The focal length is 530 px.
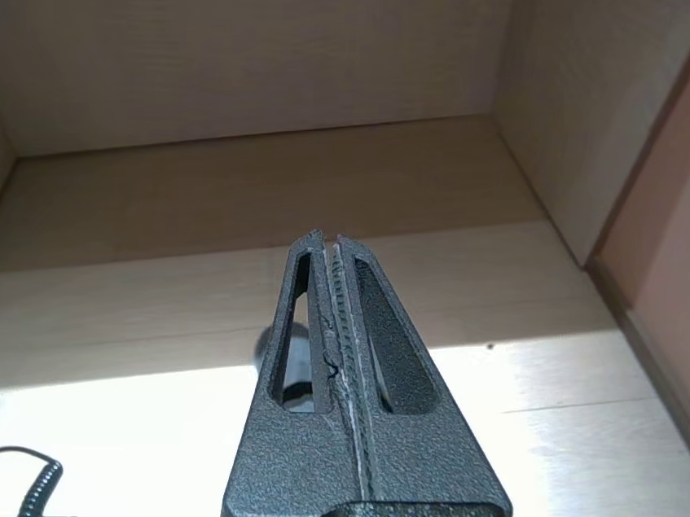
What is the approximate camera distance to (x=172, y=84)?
1.145 metres

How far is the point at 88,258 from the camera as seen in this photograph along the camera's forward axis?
989 mm

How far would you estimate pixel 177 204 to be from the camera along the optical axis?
109.9 centimetres

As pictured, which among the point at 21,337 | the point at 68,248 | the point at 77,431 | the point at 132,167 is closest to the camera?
the point at 77,431

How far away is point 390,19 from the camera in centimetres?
112.0

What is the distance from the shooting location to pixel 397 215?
107.2cm

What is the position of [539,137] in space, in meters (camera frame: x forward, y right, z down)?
(1.079, 0.377, -0.238)

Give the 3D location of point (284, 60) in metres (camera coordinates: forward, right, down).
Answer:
(1.146, -0.134, -0.431)

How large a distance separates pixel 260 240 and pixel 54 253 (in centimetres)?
41.5

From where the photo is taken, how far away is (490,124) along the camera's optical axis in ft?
4.213

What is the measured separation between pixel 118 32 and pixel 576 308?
1.022 metres

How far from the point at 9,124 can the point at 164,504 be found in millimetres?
961

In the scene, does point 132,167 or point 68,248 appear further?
point 132,167

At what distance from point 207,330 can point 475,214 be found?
56.6cm

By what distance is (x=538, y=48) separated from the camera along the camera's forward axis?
1046mm

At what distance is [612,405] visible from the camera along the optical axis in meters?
0.794

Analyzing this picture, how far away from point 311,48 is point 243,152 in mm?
274

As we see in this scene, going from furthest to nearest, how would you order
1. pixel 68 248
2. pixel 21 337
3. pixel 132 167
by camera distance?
1. pixel 132 167
2. pixel 68 248
3. pixel 21 337

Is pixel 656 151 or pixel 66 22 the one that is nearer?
pixel 656 151

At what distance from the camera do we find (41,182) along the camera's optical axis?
1.148 meters

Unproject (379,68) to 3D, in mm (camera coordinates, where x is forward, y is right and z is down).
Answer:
(1192, 72, -422)

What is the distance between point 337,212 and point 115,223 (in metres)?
0.464
